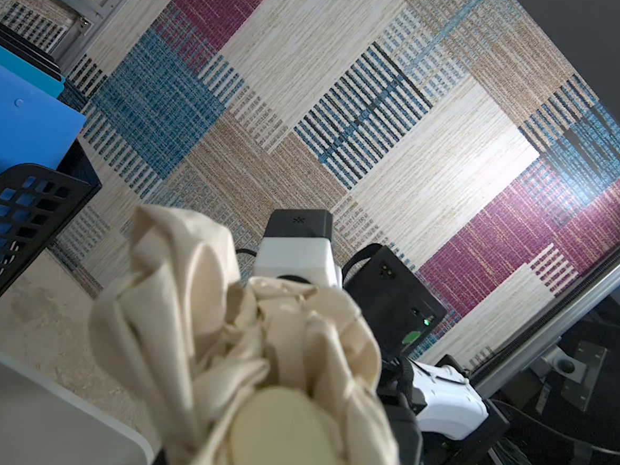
### From the camera, how far is the spot at (x=472, y=174), in millimeters? Tell me briefly.
Roughly 685 millimeters from the viewpoint.

### Is the spot at (x=176, y=430) or the spot at (x=128, y=202) the nearer one? Answer in a sentence.
The spot at (x=176, y=430) is in front.

### How distant is the spot at (x=472, y=174) from the spot at (x=109, y=2), in millimeters? Answer in a sentence.
They're about 744 millimeters apart.

### Estimate how far from the lens the spot at (x=318, y=66) is. (Unit: millimeters) Tell me briefly.
Close to 646 millimeters.

### Tell me if the spot at (x=109, y=2) is beyond 500 millimeters from the camera. Reply YES or NO.
YES

